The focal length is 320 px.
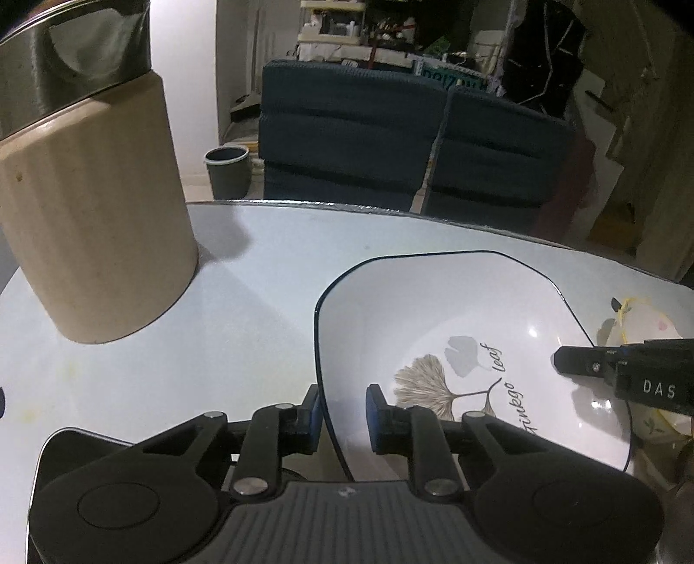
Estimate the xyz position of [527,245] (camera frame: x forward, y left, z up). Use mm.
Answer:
(335, -214, 82)

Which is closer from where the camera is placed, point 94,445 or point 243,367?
point 94,445

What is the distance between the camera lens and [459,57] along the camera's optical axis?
122.9cm

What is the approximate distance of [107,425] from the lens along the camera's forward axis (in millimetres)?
160

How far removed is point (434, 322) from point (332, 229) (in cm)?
15.2

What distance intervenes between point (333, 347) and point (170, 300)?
0.467 ft

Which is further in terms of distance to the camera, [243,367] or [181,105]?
[181,105]

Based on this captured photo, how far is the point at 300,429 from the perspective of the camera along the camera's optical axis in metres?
0.101

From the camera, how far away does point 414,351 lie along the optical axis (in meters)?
0.193

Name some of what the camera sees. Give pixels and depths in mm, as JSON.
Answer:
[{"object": "pale table", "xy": [260, 269], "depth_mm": 261}, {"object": "beige canister", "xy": [95, 226], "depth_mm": 130}, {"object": "plate", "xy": [434, 312], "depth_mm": 201}]

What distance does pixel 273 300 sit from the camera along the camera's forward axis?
0.242m

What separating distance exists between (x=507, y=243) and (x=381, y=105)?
39.3 cm

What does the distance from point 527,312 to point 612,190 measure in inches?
94.49

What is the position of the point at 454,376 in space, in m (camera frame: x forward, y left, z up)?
(0.189, -0.066, -0.038)

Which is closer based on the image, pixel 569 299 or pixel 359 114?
pixel 569 299

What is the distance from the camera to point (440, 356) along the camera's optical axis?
0.195 metres

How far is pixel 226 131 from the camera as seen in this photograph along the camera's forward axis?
1.560 m

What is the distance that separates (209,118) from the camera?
138.3 cm
